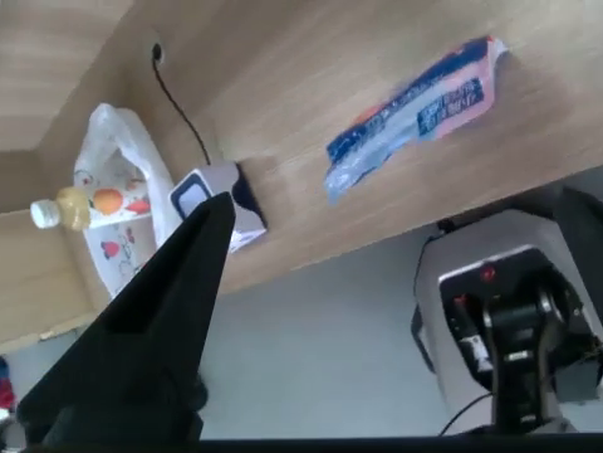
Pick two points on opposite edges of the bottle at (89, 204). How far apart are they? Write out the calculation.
Actual span ≈ 6.3 cm
Opposite edges: (86, 186), (93, 227)
Apparent span = √((93 − 86)² + (227 − 186)²) = 42 px
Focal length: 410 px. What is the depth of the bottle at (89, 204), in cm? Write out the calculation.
Depth = focal length × actual span ÷ apparent span = 410 × 6.3 ÷ 42 = 61.5 cm
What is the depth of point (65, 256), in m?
0.993
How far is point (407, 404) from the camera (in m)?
1.415
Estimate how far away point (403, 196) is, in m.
0.451
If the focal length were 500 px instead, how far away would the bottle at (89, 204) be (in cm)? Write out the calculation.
Depth = focal length × actual span ÷ apparent span = 500 × 6.3 ÷ 42 = 75.0 cm
